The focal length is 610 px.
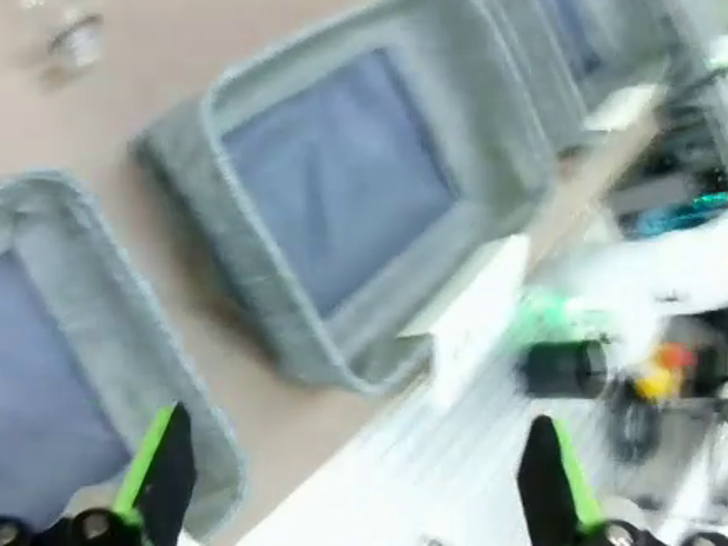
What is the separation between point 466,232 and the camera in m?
0.54

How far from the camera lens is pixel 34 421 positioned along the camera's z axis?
330 mm

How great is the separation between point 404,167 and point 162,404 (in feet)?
0.95

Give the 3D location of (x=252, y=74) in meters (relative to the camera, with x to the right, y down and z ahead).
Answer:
(-0.071, -0.129, 0.374)

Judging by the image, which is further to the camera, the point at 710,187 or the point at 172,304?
the point at 710,187

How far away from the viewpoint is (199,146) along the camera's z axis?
323mm

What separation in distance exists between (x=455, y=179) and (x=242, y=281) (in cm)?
25.8

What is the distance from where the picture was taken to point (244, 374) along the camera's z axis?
1.407 ft

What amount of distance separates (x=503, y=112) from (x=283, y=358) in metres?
0.28

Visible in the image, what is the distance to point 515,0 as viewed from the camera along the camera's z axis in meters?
0.52

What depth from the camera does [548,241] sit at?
639mm

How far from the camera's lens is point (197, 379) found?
1.015ft

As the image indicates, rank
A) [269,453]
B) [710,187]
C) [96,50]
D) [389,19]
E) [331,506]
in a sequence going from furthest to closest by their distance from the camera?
[710,187]
[331,506]
[389,19]
[269,453]
[96,50]

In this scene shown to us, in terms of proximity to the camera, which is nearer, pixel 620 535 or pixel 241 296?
pixel 620 535

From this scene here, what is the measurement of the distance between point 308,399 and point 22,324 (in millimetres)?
221

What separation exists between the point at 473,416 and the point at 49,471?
0.53 m

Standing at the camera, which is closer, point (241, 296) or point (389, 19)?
point (241, 296)

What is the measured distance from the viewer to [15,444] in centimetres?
32.0

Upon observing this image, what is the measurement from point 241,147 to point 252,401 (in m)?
0.19

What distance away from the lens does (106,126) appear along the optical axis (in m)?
0.38

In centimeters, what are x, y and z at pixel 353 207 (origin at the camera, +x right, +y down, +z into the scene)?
(-0.8, -5.2, 48.7)

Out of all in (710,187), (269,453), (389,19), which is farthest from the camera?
(710,187)

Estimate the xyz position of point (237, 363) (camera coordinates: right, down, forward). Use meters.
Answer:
(-0.090, 0.065, 0.426)
